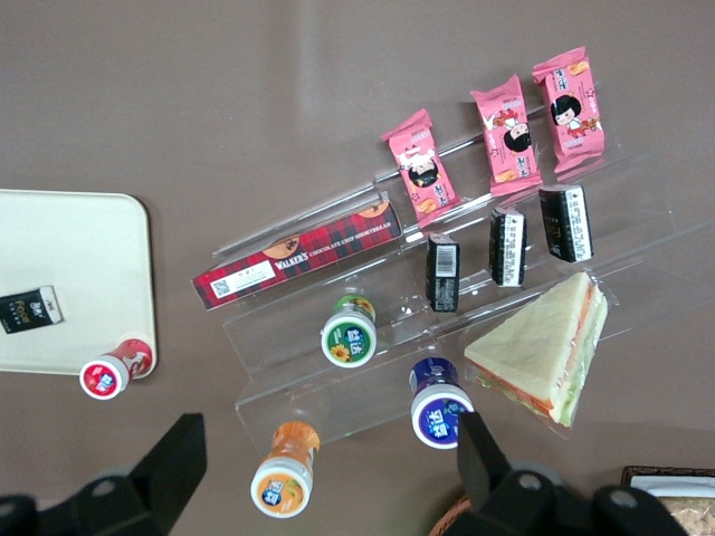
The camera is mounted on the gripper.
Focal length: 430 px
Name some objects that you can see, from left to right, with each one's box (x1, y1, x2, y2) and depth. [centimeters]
- white tray: [0, 190, 156, 374]; 59.4 cm
- black small box: [0, 286, 63, 334]; 58.7 cm
- red plaid cookie box: [193, 201, 401, 309]; 47.2 cm
- clear acrylic display stand: [214, 123, 715, 451]; 59.7 cm
- orange labeled bottle: [251, 421, 320, 518]; 39.2 cm
- pink snack packet: [381, 109, 460, 228]; 48.4 cm
- black small box: [426, 233, 460, 313]; 43.1 cm
- wrapped sandwich: [465, 272, 608, 428]; 36.4 cm
- pink snack packet: [471, 75, 543, 197]; 47.1 cm
- black small box: [489, 208, 526, 287]; 42.7 cm
- pink snack packet: [533, 47, 604, 173]; 46.1 cm
- black small box: [540, 185, 593, 262]; 41.5 cm

